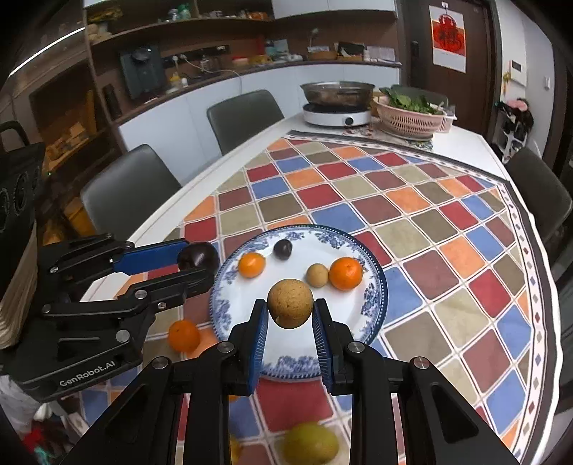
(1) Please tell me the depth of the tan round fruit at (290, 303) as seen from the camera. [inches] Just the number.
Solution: 4.1
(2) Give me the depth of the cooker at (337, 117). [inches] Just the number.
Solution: 23.4
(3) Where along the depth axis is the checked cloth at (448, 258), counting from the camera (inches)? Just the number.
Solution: 10.4
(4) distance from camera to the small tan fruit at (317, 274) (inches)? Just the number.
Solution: 10.1
